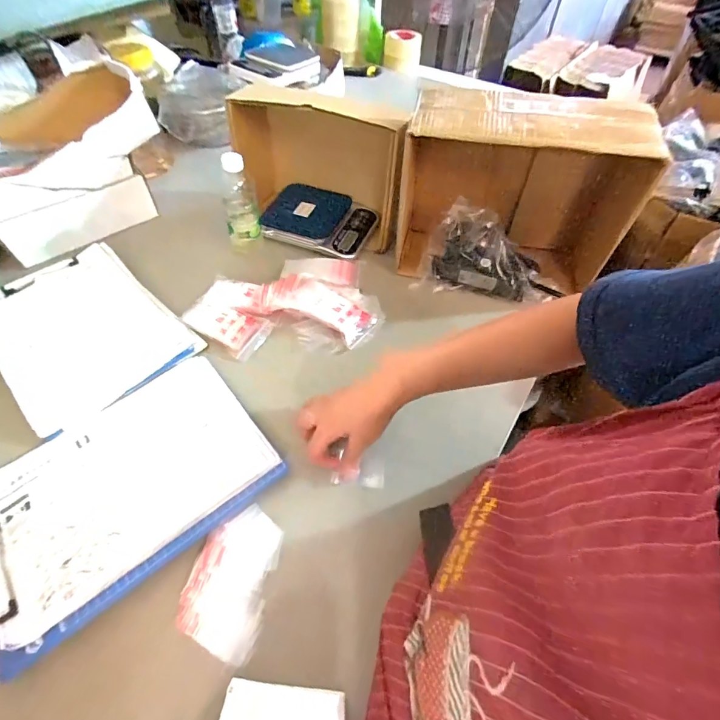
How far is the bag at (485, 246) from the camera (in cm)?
62.8
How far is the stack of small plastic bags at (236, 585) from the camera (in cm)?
41.0
